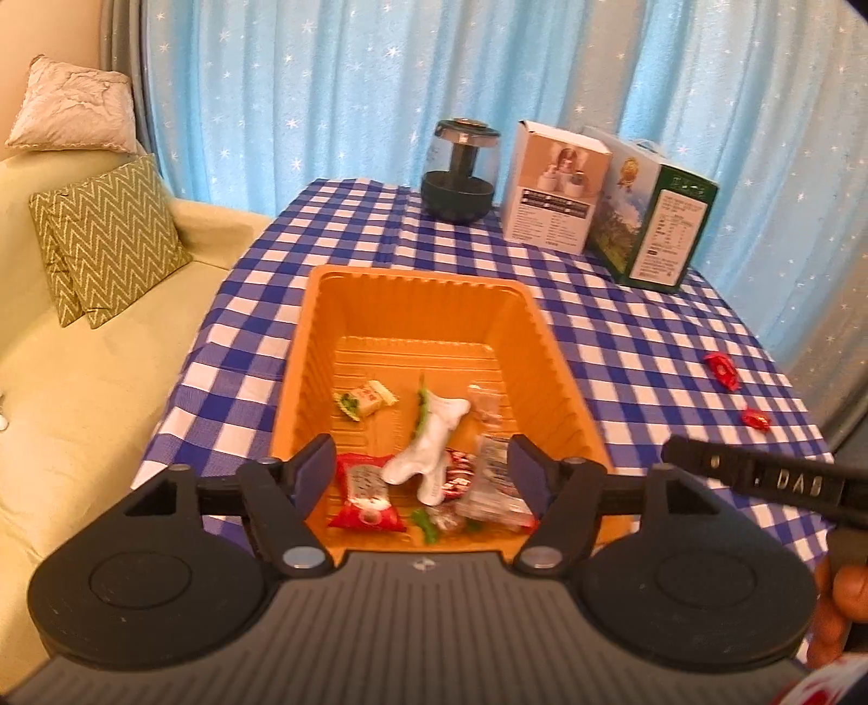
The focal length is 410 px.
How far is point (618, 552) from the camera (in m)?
0.06
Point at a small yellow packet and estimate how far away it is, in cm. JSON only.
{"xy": [367, 399], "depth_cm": 32.7}
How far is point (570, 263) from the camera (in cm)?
60.3
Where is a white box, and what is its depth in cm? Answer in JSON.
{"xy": [554, 187], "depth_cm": 56.7}
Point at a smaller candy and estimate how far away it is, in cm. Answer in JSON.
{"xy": [755, 418], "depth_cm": 36.7}
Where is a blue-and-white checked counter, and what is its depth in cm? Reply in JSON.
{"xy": [651, 337], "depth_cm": 47.9}
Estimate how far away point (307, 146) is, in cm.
93.7
